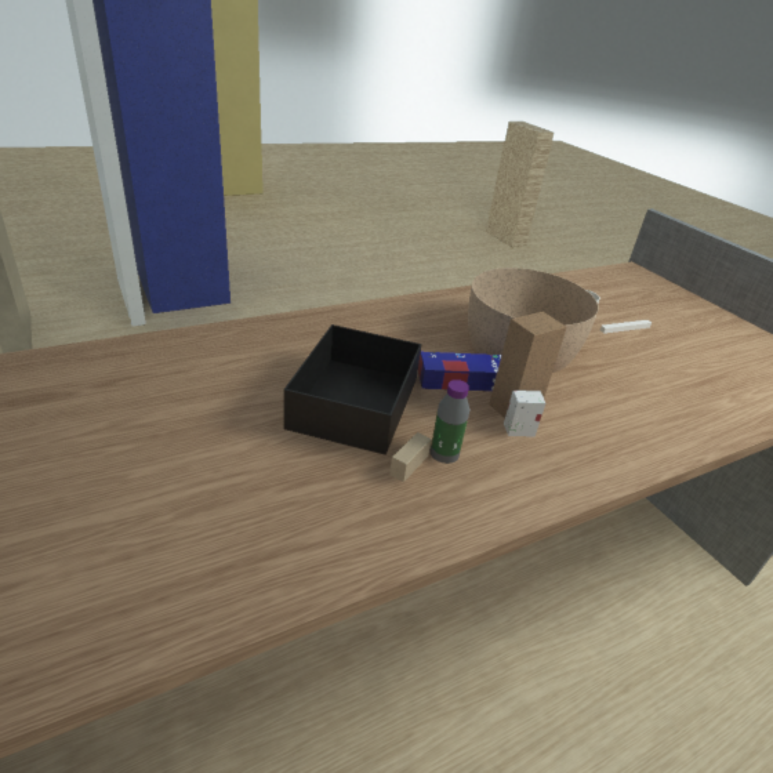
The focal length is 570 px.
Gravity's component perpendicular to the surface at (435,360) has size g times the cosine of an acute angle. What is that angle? Around 0 degrees.
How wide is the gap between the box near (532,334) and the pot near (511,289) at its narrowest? Around 6 centimeters.
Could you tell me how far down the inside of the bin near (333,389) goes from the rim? Around 8 centimeters.
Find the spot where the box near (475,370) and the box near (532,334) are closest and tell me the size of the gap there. Around 2 centimeters.
